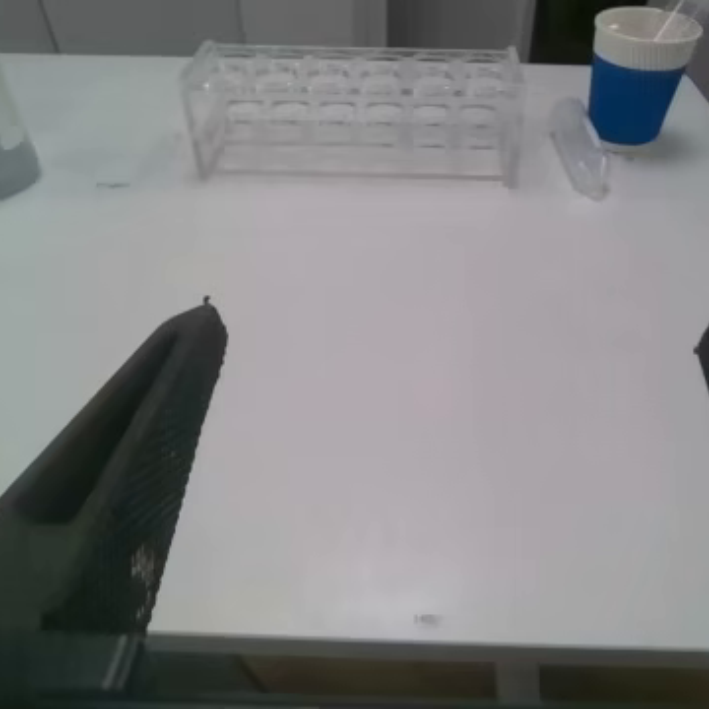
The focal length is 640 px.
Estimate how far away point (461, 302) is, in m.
0.379
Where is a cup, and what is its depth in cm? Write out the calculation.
Position in the image: (639, 60)
Edges: (591, 75), (677, 82)
Size in pixels = √((677 − 591)² + (82 − 75)²) = 86 px
Real size ≈ 6.3 cm
Distance = focal length × real size / size in pixels = 640 × 6.3 / 86 = 46.9 cm
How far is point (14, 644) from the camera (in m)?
0.061
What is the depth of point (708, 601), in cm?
25.4
